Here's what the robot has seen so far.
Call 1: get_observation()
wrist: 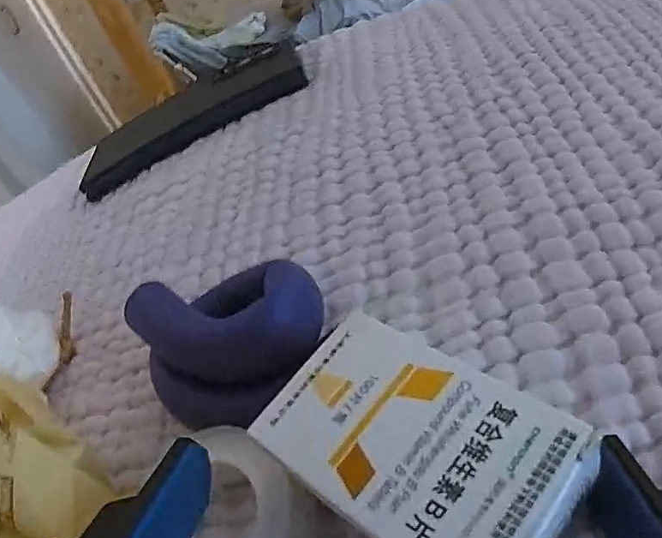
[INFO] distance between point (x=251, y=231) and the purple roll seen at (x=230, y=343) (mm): 84
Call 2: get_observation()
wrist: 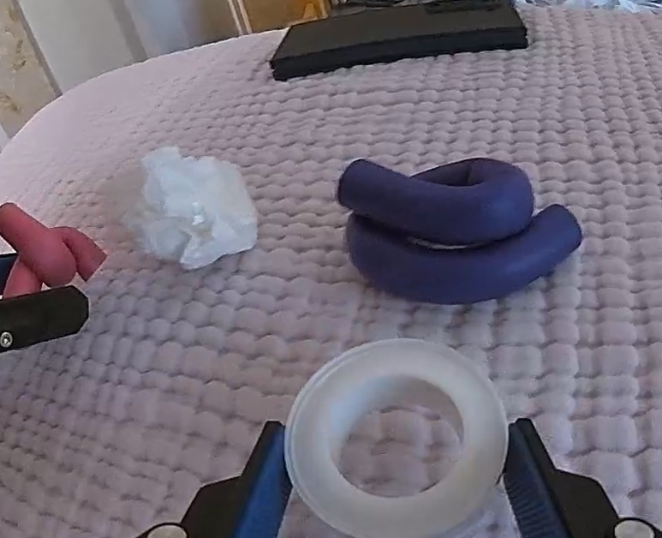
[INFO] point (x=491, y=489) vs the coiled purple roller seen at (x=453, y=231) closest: point (x=491, y=489)
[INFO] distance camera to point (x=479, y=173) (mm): 185
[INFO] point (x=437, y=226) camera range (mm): 173
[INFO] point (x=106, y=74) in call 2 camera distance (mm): 506
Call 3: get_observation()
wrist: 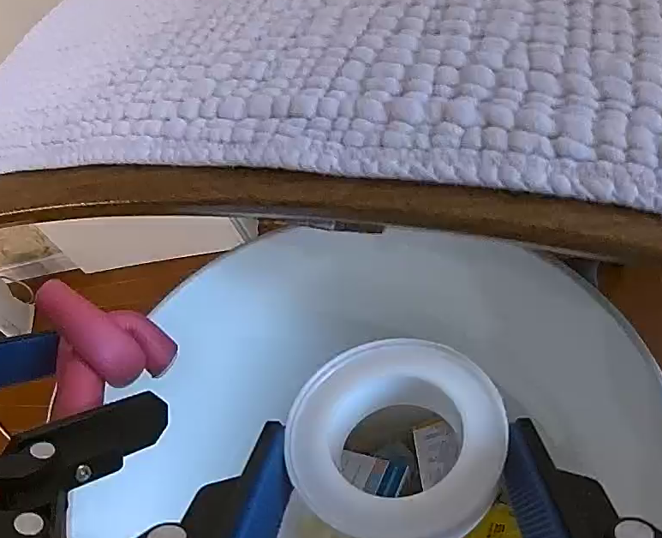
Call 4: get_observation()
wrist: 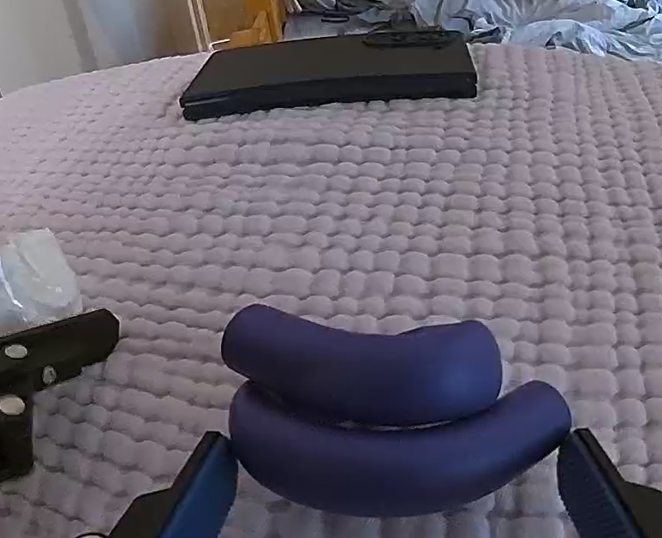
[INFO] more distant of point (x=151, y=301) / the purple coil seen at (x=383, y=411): point (x=151, y=301)
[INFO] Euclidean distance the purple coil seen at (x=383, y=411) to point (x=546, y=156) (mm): 183
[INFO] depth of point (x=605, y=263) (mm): 189
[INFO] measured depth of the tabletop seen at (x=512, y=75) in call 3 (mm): 183
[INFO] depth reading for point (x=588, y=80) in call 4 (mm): 290
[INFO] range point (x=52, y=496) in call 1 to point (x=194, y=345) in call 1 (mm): 57
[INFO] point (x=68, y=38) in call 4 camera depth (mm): 1026
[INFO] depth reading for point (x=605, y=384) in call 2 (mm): 149
